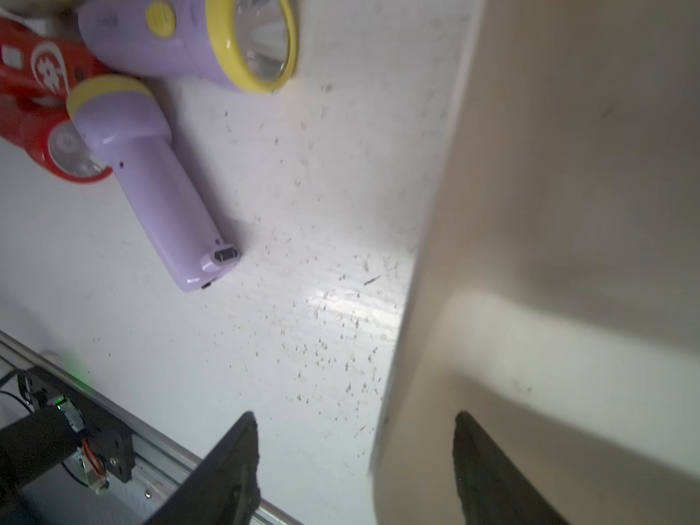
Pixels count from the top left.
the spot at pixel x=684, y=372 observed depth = 114 millimetres.
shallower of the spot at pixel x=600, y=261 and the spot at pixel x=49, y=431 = The spot at pixel x=600, y=261.
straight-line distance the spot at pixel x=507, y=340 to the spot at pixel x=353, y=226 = 93 millimetres.
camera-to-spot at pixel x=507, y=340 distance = 140 millimetres.
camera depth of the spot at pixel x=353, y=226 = 161 millimetres.
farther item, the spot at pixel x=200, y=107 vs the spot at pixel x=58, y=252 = The spot at pixel x=58, y=252.
